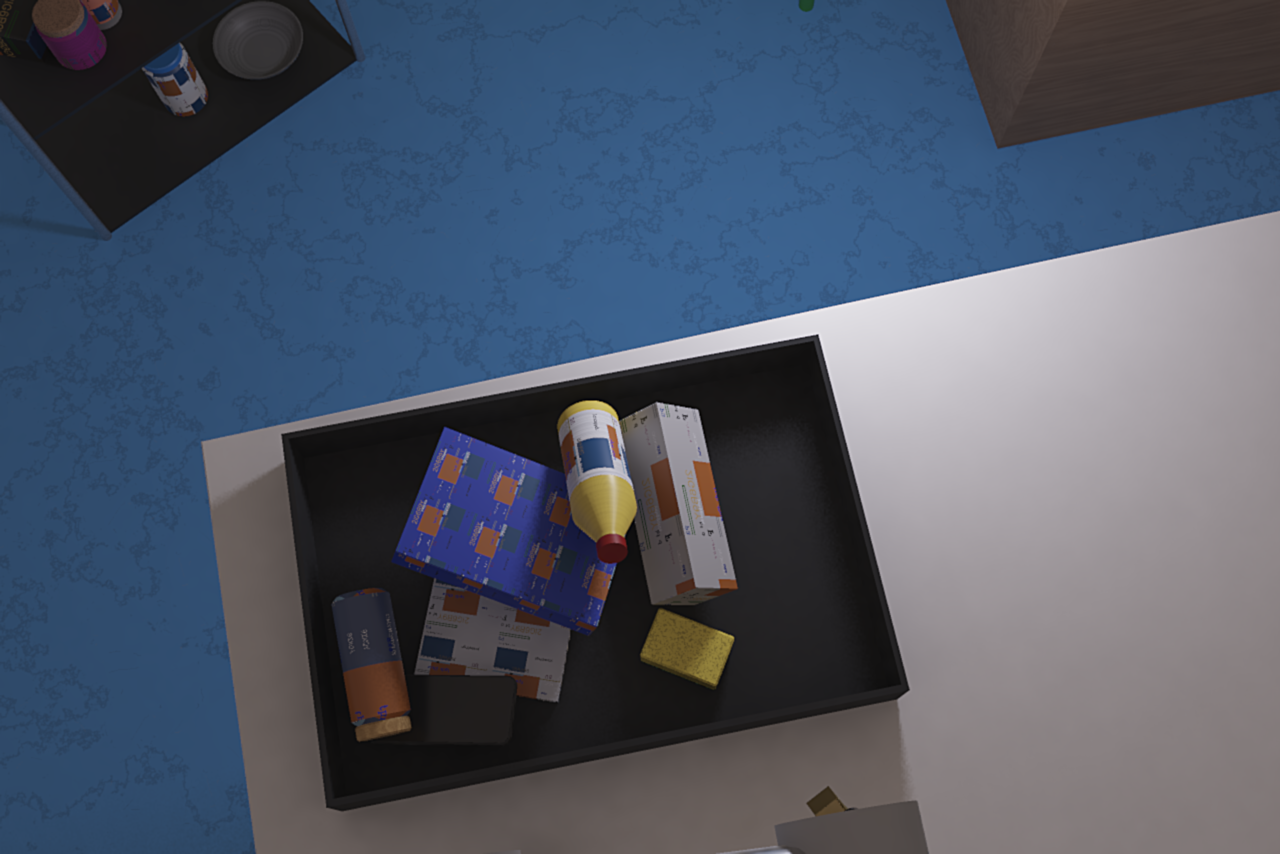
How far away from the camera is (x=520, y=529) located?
1.443m

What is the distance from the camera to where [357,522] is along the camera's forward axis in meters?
1.548

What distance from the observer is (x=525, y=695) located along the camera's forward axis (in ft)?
4.843

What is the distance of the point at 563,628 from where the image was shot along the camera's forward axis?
149.9 centimetres

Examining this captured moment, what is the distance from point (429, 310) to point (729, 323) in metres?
0.513

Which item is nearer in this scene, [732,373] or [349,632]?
[349,632]

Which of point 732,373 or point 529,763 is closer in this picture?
point 529,763

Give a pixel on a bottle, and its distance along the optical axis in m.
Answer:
(597, 476), 1.405 m

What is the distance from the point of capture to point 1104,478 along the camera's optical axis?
1.561 meters

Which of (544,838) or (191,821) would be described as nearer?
(544,838)

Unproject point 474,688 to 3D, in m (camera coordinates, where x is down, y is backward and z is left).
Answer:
(0.275, -1.458, 0.174)

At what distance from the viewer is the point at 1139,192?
7.972 feet

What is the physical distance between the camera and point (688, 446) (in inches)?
59.23

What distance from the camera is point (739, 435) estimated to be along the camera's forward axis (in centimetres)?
157.7

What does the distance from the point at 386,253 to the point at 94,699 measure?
2.851 feet

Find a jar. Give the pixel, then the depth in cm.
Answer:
(371, 663), 140.5 cm

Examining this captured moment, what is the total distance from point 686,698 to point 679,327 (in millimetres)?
985

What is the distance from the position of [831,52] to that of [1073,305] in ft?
3.469

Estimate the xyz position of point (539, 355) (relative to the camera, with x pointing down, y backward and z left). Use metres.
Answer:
(-0.121, -2.340, 0.170)
